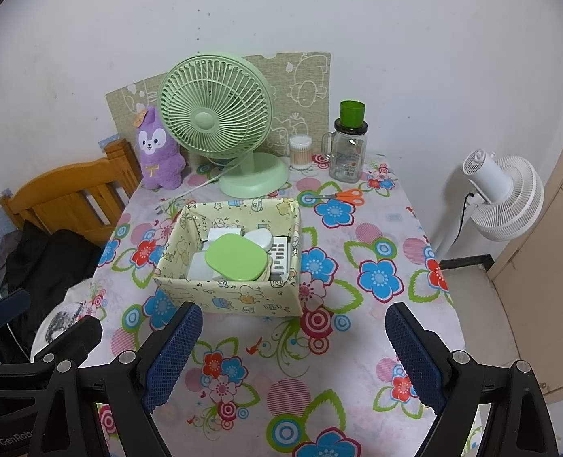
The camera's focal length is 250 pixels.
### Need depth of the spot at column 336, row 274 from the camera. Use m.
0.398 m

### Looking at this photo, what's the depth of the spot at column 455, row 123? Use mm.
563 mm

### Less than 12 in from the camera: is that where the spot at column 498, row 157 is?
no

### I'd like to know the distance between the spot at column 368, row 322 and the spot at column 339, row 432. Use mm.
167 mm

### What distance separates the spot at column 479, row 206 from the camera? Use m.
0.578 m

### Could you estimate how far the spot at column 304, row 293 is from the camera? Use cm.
38.2 cm

